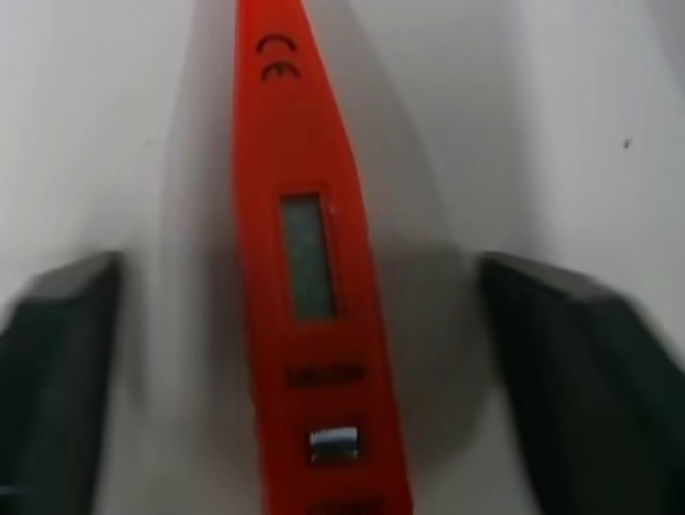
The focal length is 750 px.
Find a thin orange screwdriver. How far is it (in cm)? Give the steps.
Location: (301, 297)
Edges: (238, 248), (366, 230)
Size in the image = √((366 − 238)² + (248 − 230)²) = 129 px
Real size ≈ 1.6 cm
Distance from the camera = focal length × real size ÷ size in the image = 750 × 1.6 ÷ 129 = 9.3 cm
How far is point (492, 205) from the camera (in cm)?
10.6
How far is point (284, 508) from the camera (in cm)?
8.4
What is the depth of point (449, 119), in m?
0.109
